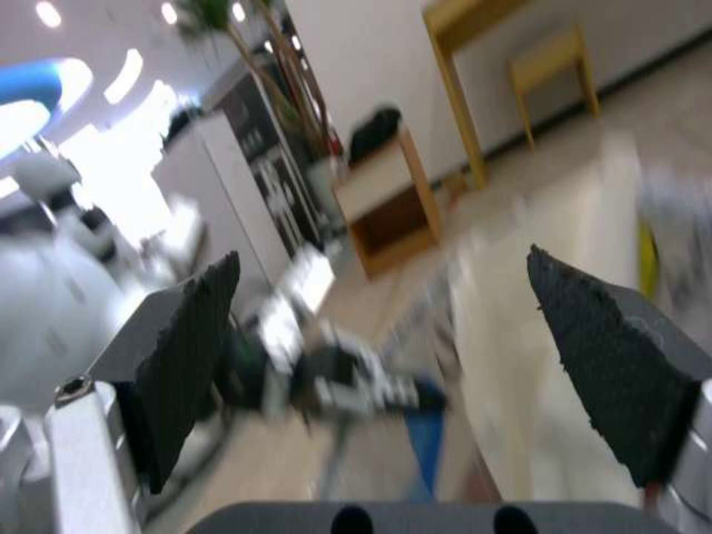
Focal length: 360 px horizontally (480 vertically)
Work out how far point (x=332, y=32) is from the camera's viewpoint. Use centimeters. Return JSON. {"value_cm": 239.0}
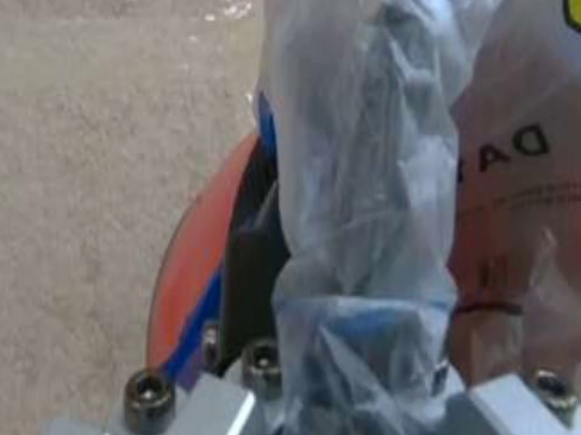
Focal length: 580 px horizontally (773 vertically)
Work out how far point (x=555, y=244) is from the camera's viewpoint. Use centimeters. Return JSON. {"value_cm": 22.5}
